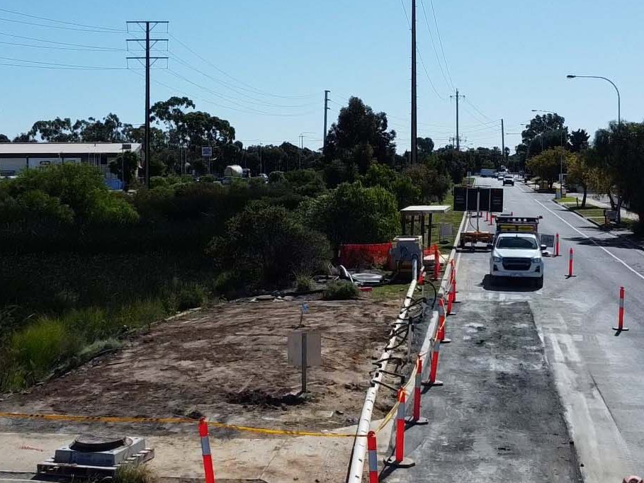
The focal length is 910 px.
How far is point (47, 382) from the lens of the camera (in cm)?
1836

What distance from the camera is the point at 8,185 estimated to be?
51.7 metres

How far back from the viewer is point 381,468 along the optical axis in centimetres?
1173

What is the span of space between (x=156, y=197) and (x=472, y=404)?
43.8m

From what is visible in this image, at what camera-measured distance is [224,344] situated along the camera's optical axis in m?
20.6

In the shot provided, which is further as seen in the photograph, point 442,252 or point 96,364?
point 442,252

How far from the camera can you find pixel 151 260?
4191 cm

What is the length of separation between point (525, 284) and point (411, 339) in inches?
402

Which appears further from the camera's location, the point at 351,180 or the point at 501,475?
the point at 351,180

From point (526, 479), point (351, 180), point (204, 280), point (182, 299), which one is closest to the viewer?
point (526, 479)

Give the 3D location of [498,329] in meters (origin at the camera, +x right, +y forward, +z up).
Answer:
(4.22, 21.95, -2.11)

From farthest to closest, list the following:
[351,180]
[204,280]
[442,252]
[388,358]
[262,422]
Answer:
[351,180] → [442,252] → [204,280] → [388,358] → [262,422]

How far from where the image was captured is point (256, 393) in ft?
51.5

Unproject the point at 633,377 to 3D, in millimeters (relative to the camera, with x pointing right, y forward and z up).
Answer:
(5823, 17176, -2544)

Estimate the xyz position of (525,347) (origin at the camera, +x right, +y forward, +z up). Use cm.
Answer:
(439, 1983, -228)

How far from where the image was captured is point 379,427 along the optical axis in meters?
13.8

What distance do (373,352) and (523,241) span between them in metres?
13.8

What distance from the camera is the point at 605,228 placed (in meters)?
55.9

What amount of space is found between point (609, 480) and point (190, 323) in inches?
605

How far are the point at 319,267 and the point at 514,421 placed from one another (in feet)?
62.6

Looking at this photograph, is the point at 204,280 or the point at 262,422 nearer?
the point at 262,422

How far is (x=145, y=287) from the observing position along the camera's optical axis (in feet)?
108

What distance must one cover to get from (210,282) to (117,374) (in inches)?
622
